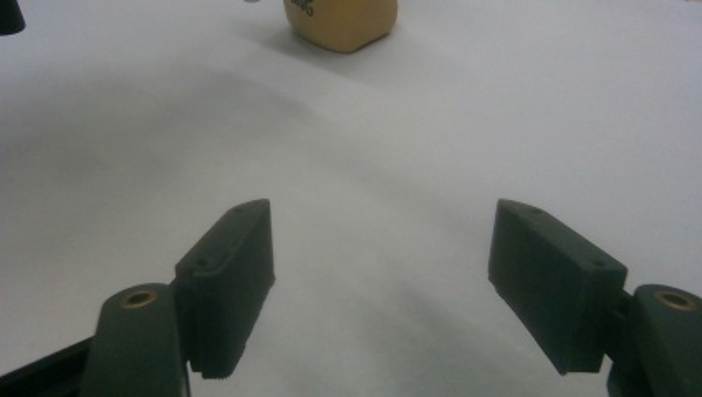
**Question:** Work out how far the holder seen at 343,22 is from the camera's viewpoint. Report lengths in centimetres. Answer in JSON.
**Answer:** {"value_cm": 23.3}

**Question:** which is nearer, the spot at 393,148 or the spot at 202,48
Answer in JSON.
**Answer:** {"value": "spot at 393,148"}

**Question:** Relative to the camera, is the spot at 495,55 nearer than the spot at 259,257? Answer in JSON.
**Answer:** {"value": false}

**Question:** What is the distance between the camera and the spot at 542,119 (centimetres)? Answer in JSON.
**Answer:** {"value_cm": 19.4}

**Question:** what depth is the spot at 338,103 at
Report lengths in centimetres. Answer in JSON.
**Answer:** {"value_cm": 21.6}

